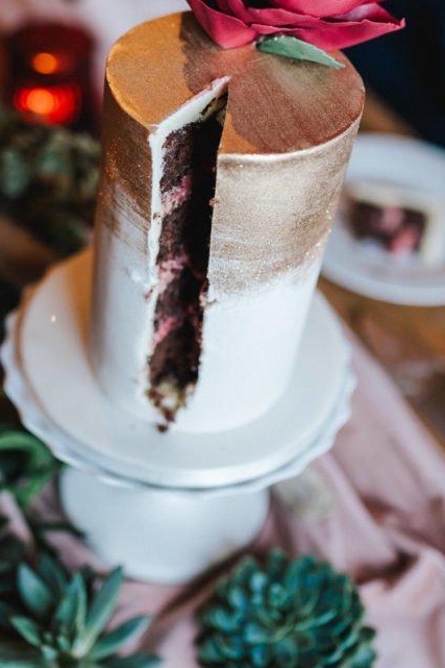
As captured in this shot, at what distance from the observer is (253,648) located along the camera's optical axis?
53 centimetres

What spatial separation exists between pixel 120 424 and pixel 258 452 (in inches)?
3.3

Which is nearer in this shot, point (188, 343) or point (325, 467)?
point (188, 343)

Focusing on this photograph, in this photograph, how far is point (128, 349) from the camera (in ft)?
1.59

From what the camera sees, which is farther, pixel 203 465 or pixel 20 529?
pixel 20 529

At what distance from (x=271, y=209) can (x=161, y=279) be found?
0.27 ft

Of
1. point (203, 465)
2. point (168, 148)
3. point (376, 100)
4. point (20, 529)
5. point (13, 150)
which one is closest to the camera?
point (168, 148)

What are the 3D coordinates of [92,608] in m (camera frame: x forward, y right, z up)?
(0.52, -0.08, -0.17)

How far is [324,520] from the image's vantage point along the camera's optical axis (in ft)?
2.07

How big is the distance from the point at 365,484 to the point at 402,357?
0.14 metres

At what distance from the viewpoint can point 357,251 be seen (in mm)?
827

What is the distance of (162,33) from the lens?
0.44 meters

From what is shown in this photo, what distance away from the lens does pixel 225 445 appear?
19.8 inches

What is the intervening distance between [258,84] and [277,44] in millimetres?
32

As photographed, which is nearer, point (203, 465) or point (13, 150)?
point (203, 465)

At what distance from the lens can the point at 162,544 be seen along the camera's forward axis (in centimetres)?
58

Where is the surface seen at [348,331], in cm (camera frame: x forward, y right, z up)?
(76, 11, 0)

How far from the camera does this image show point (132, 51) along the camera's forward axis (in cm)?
42

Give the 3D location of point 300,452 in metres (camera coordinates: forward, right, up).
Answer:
(0.52, 0.05, -0.07)

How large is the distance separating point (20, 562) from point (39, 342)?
14 cm

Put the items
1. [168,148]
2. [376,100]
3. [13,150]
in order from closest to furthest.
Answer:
[168,148]
[13,150]
[376,100]

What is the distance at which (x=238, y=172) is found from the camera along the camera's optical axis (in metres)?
0.38

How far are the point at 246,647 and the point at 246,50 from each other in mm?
357
